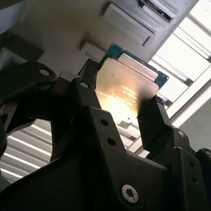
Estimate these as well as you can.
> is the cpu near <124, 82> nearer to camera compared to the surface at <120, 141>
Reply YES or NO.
NO
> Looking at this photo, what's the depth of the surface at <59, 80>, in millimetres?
117 millimetres
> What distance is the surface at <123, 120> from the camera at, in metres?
0.154 metres
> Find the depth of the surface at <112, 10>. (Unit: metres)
0.214 metres
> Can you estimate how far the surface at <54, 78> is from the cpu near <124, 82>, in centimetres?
4.3 centimetres
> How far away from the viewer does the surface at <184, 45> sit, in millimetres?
250 millimetres
